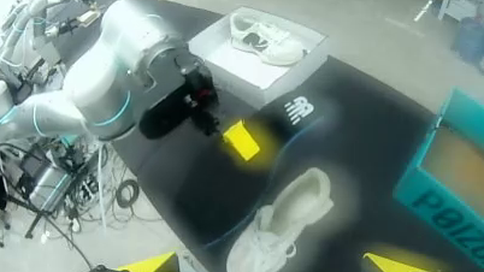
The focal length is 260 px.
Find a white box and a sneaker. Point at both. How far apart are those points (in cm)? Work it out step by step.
White box: at (271, 87), depth: about 61.4 cm
Sneaker: at (282, 224), depth: about 49.5 cm
Difference in the image plane: about 31.2 cm
Depth difference = 61.4 - 49.5 = 11.9 cm
Distance = sqrt(difference in the image plane^2 + depth difference^2) = sqrt(31.2^2 + 11.9^2) = 33.4 cm
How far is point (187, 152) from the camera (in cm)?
66.9
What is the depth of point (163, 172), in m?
0.651
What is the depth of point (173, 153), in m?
0.673
